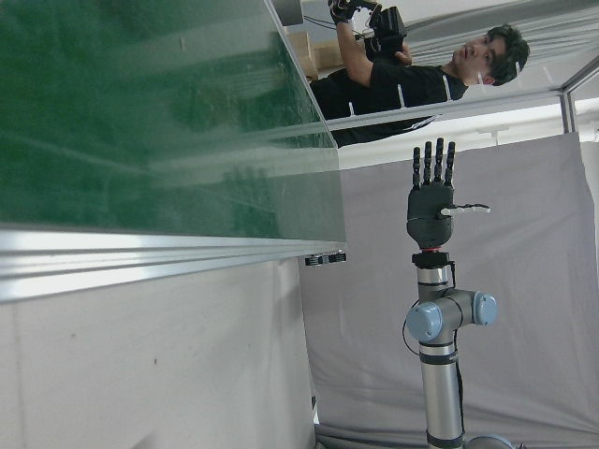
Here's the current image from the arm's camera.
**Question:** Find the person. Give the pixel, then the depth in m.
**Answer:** (412, 71), 1.59 m

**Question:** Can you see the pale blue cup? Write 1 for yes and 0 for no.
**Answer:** 0

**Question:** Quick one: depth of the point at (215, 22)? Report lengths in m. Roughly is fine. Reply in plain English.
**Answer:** The camera is separated from the point at (215, 22) by 0.28 m.

